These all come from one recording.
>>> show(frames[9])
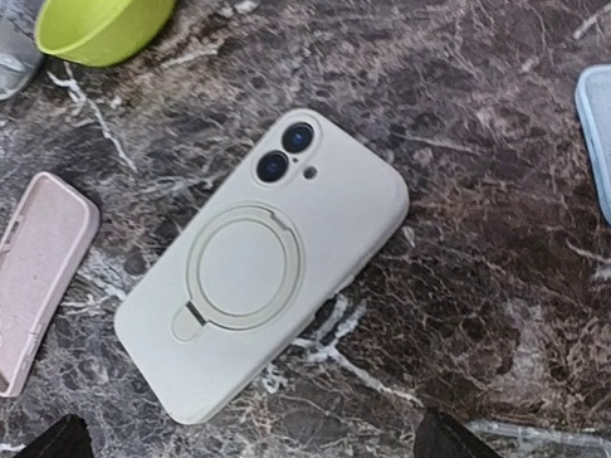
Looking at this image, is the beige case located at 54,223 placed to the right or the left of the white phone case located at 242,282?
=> left
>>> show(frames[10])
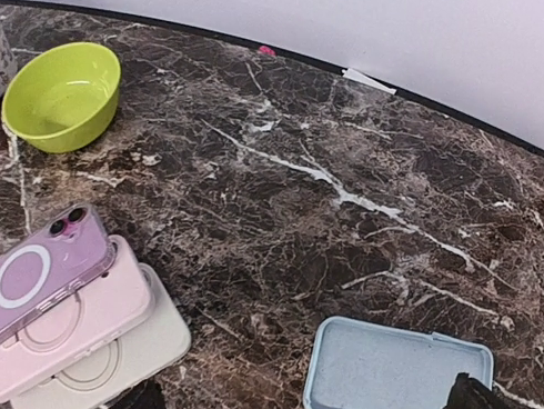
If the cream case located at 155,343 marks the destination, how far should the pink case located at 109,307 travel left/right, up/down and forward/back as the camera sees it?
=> right: 0.027 metres, down: 0.027 metres, forward: 0.013 metres
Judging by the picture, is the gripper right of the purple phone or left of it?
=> right
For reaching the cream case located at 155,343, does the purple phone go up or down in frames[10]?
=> down
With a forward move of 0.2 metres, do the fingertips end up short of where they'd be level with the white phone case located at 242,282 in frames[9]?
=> nope
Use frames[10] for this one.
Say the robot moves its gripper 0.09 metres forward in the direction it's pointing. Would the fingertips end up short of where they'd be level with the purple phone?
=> yep
